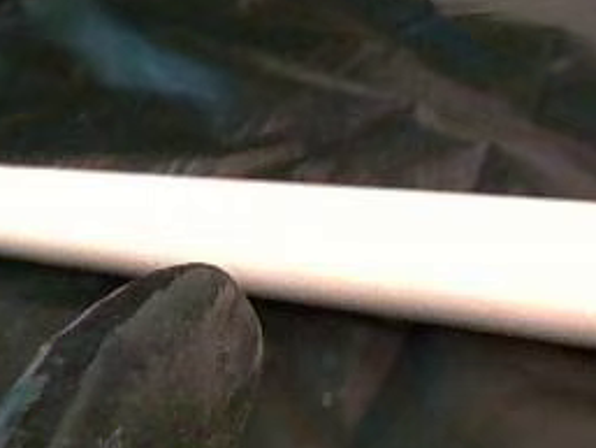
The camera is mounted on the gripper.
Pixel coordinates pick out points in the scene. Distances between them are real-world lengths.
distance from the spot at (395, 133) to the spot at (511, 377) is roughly 13.9 centimeters
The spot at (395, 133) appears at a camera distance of 33.7 centimeters.
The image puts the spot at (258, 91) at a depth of 38.4 centimeters.
